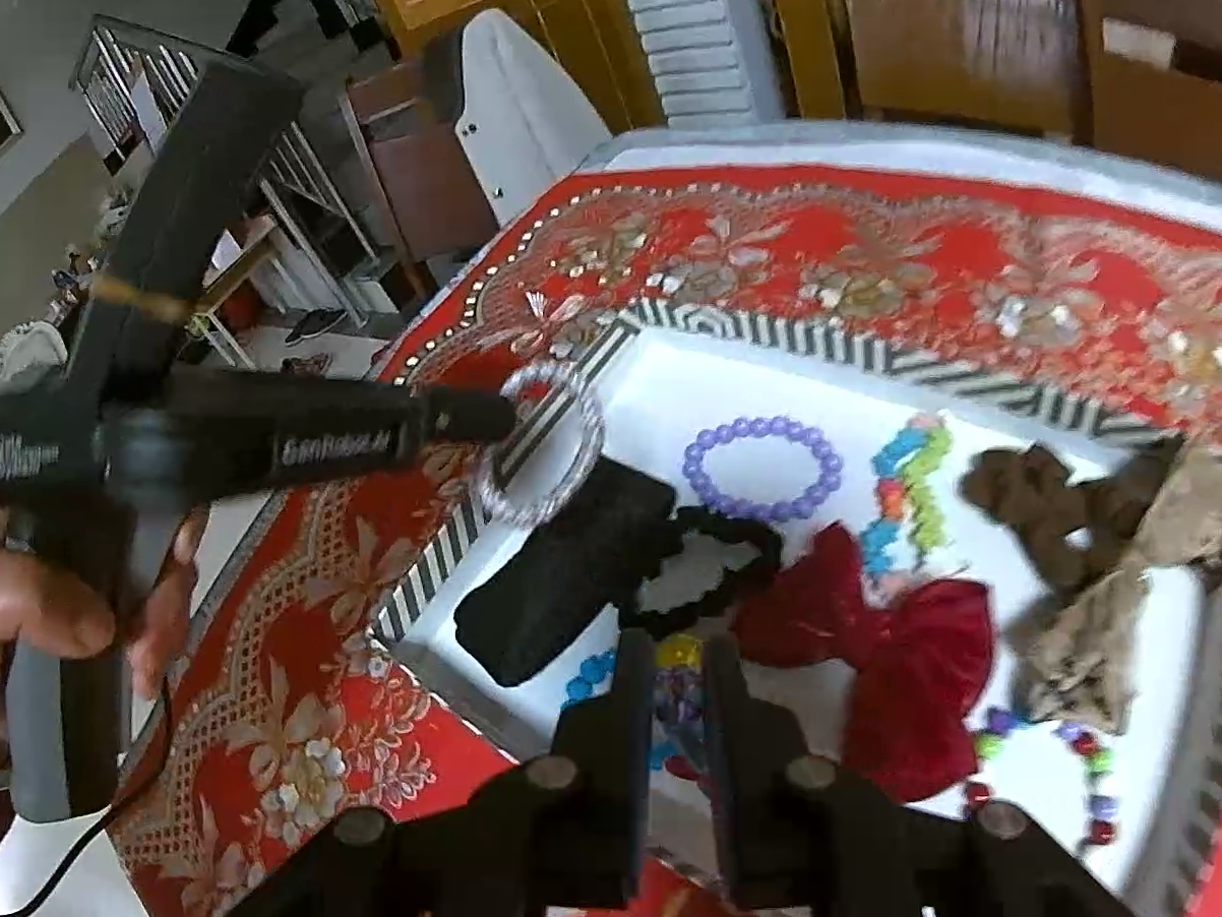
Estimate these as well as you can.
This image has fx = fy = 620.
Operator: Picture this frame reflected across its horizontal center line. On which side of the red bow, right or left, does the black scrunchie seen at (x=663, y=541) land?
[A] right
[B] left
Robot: B
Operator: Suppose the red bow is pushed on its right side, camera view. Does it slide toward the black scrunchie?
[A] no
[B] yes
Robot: B
